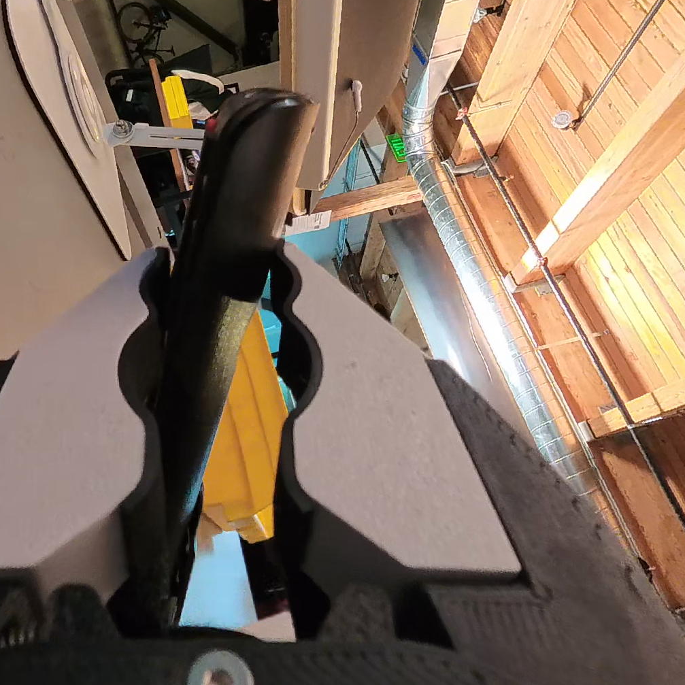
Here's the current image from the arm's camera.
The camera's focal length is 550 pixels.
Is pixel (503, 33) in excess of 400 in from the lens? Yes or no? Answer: no
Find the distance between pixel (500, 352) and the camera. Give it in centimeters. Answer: 442.4 cm
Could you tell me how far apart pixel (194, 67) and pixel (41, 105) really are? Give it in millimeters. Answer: 3345 mm
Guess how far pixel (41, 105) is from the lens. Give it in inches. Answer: 10.5 in
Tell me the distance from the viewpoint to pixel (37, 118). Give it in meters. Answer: 0.255 m
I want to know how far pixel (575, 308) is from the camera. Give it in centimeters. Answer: 486.8 cm
